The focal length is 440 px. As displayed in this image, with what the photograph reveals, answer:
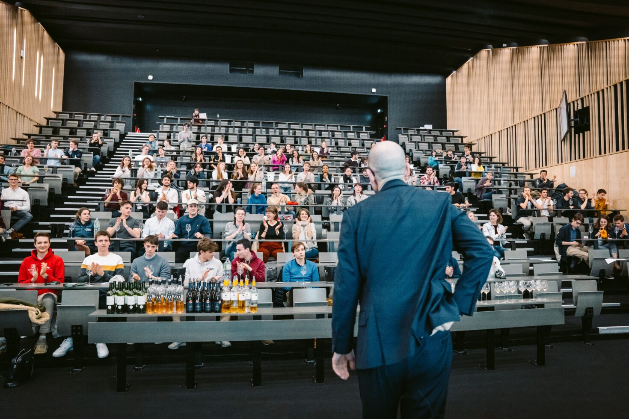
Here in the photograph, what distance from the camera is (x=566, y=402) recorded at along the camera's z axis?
2.87 meters

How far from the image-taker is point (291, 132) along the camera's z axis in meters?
13.3

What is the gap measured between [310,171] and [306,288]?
5283 mm

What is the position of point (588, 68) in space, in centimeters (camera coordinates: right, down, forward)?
(603, -311, 967)

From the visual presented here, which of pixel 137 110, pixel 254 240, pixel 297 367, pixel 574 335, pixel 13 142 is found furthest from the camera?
pixel 137 110

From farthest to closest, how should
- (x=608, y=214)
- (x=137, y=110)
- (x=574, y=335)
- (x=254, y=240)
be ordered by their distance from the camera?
(x=137, y=110)
(x=608, y=214)
(x=254, y=240)
(x=574, y=335)

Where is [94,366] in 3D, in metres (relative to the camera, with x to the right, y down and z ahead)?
(-1.79, 1.28, 3.57)

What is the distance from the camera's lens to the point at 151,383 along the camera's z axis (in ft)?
10.6

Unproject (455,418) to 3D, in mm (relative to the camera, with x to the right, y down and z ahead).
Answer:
(845, 1248, 2625)

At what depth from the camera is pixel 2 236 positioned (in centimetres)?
555

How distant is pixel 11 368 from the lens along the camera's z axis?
3.11 metres

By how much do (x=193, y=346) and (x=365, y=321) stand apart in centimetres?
223

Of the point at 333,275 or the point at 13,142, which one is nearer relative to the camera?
the point at 333,275

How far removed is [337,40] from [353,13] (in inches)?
81.5

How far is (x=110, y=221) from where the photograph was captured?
5770 millimetres

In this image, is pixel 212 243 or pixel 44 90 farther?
pixel 44 90

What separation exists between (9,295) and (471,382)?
3.70 meters

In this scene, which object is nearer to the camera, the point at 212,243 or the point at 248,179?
the point at 212,243

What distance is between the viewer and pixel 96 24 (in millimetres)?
11688

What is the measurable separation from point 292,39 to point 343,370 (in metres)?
12.1

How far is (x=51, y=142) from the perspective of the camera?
9.53 metres

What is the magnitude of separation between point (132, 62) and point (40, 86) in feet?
9.47

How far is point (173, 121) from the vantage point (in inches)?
594
